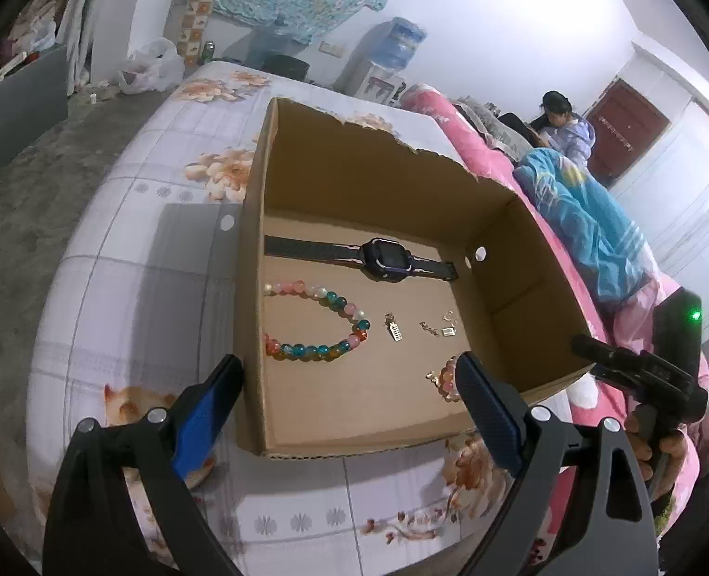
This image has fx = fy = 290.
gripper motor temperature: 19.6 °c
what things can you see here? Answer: there's an open cardboard box with a watch, beaded jewelry and small charms in it, on a floral cloth, with bedding, a water jug and a person behind.
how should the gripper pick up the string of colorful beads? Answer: pinch it gently and lift slowly so the string doesn't snap
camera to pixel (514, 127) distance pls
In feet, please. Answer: 4.3
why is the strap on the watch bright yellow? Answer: it's not yellow, the strap is black
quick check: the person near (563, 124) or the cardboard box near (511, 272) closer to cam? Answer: cardboard box
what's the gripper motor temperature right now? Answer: the gripper motor is at 19.6 °c.
